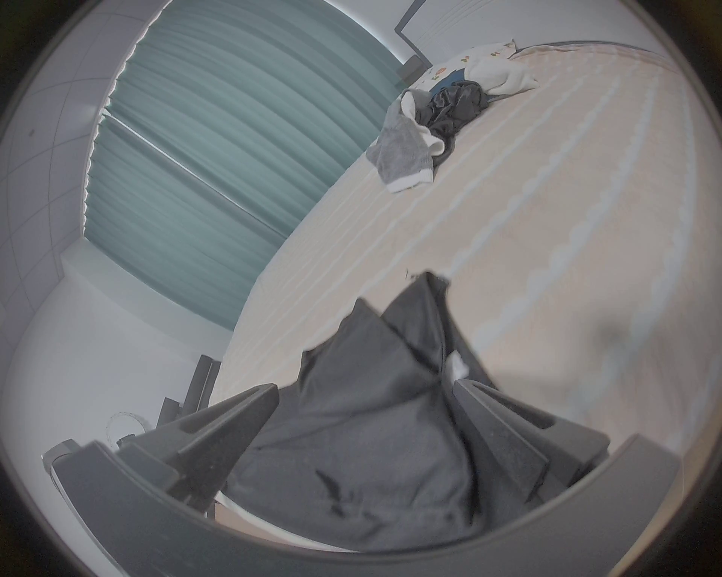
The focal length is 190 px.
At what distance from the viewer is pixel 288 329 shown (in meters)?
0.420

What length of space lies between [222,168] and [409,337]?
1868 millimetres

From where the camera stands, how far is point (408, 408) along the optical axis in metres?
0.132

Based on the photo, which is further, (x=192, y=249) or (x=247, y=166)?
(x=192, y=249)

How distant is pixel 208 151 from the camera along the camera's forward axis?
3.620ft

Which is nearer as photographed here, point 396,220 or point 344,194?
point 396,220

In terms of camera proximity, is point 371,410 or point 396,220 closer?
point 371,410

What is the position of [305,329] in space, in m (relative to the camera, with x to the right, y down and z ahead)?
(-0.104, 0.076, 0.354)

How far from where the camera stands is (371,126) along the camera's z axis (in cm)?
121.4

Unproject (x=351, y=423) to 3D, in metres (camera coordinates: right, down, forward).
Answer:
(-0.009, 0.129, 0.165)

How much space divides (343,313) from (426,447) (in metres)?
0.209

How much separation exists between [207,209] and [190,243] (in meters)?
0.449

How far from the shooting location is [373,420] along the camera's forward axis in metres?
0.149

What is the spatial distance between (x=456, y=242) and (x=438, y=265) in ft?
0.105

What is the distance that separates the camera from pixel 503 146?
20.3 centimetres

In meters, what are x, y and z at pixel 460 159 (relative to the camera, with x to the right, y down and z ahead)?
(0.167, -0.216, 0.266)

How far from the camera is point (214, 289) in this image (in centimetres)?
191.5

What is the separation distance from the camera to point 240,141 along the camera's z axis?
1.123m

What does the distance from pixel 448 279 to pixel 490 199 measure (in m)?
0.112

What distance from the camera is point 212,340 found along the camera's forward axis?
2.085 metres

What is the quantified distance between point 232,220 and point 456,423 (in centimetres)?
197.7

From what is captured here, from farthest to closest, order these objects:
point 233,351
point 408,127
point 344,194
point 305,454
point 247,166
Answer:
1. point 247,166
2. point 233,351
3. point 344,194
4. point 408,127
5. point 305,454

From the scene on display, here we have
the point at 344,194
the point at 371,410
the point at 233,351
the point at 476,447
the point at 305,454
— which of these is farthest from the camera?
the point at 233,351
